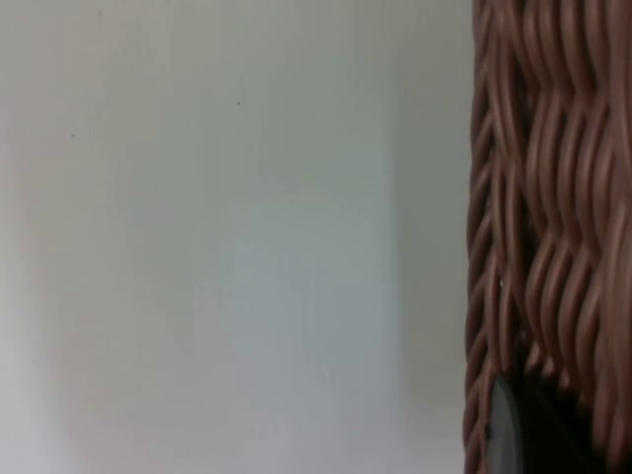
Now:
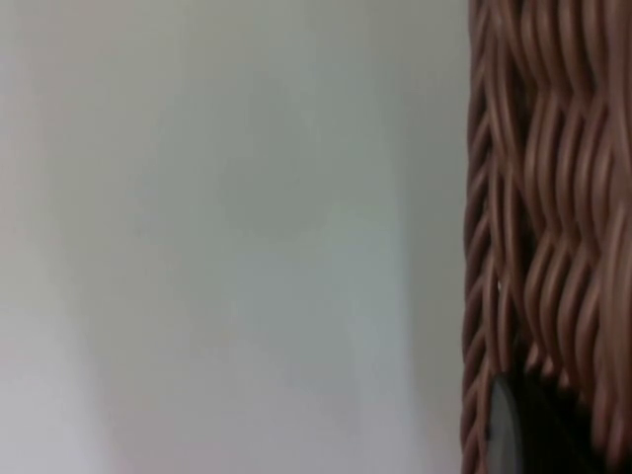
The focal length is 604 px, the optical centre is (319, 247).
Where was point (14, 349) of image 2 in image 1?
out of view
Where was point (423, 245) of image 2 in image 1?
[366, 177]
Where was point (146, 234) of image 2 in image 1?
[79, 139]
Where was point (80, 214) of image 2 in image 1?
[7, 112]
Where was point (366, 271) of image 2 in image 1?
[308, 198]
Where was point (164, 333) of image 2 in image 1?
[95, 244]
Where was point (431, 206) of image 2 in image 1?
[376, 138]
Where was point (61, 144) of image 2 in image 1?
out of view
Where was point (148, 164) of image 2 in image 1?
[83, 65]
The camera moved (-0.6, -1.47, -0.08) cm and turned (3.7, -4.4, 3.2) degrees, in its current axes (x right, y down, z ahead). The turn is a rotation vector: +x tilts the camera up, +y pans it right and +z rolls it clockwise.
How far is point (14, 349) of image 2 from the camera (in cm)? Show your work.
Same point in image 1: out of view, so can't triangulate
Depth ≈ 20.8 cm
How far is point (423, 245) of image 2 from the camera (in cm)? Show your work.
Same point in image 1: (366, 177)
Lens distortion: small
With the camera's turn undone = (366, 177) rotated by (-3.7, 4.4, -3.2) degrees = (410, 212)
Parallax in y = 212 - 245 = -33 px
Pixels from centre = 212 - 247 = -35 px
Depth = (focal length * move down - pixels from centre * move ahead) / parallax = (604 * (-1.47) - (-35) * (-0.08)) / (-33) = (-887.88 - 2.8) / (-33) = -890.68 / (-33) = 27.0 cm
